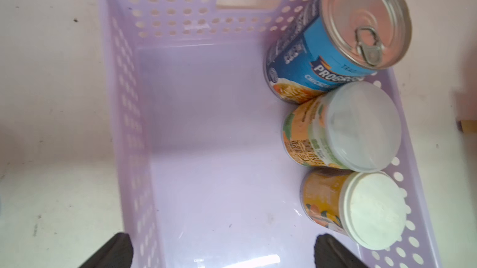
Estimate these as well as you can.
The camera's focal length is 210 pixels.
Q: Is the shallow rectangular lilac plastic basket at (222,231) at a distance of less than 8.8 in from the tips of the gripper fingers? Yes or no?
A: Yes
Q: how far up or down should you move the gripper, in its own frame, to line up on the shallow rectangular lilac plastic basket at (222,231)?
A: 4.2 in down
